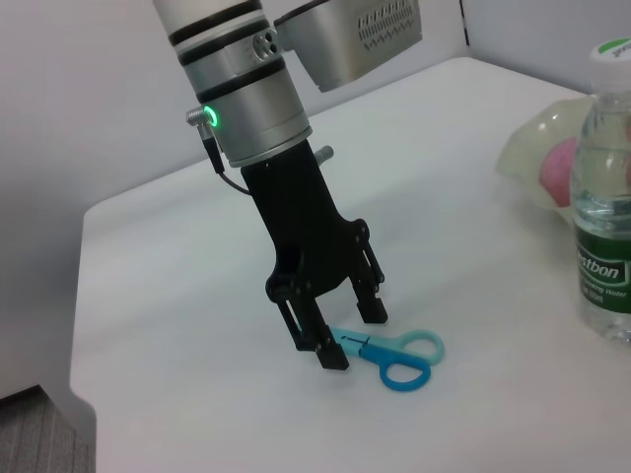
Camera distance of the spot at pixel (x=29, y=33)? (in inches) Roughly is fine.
27 in
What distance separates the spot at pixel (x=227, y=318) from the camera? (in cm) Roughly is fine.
51 cm
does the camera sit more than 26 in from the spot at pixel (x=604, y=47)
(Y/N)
N
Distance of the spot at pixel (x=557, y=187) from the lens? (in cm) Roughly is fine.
46 cm
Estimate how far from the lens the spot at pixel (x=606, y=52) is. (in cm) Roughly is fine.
30 cm
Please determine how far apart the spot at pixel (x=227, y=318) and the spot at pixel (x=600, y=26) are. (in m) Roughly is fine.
0.47 m
